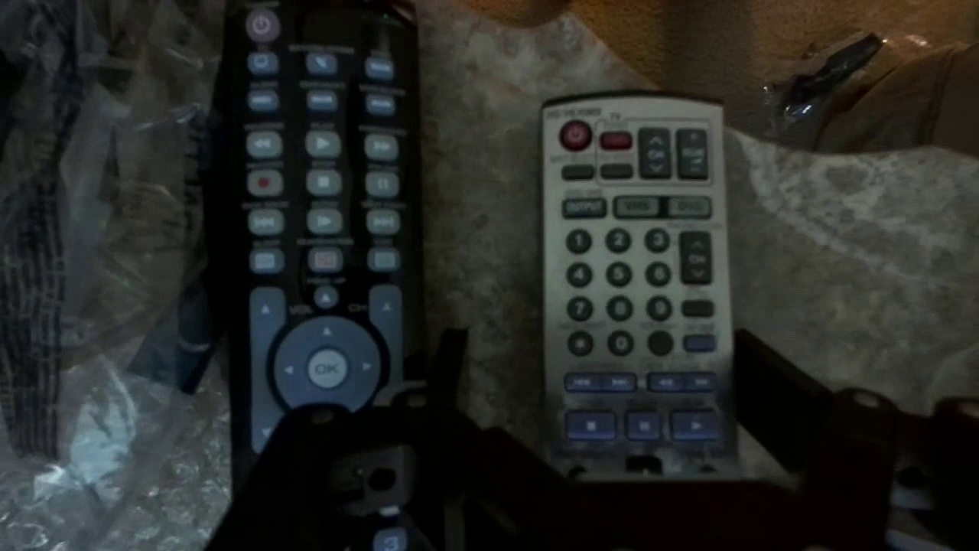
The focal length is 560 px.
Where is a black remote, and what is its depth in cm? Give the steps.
Pixel: (314, 186)
Opposite edges: (207, 245), (421, 240)
Size in pixels = sqrt((421 - 207)**2 + (245 - 240)**2) = 214 px
Physical size ~ 5.7 cm
Depth = focal length * physical size / size in pixels = 560 * 5.7 / 214 = 14.9 cm
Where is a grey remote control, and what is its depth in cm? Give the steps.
Pixel: (637, 288)
Opposite edges: (544, 288), (728, 281)
Size in pixels = sqrt((728 - 544)**2 + (288 - 281)**2) = 184 px
Physical size ~ 4.7 cm
Depth = focal length * physical size / size in pixels = 560 * 4.7 / 184 = 14.3 cm
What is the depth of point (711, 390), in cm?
14.2
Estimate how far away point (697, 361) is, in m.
0.143
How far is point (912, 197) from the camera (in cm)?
16.8
